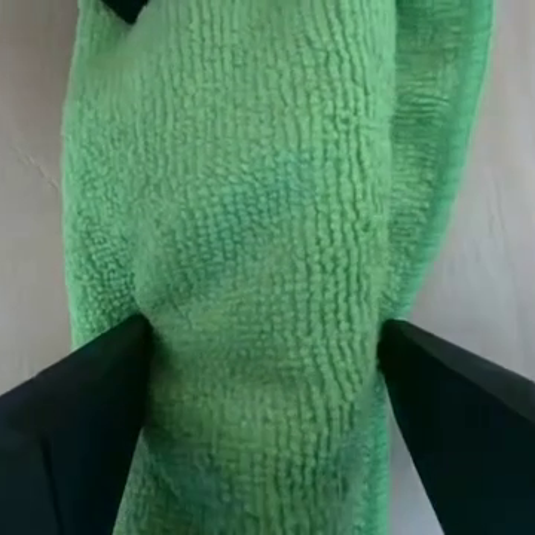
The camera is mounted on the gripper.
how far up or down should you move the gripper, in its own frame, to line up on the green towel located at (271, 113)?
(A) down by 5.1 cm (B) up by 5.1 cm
(B) up by 5.1 cm
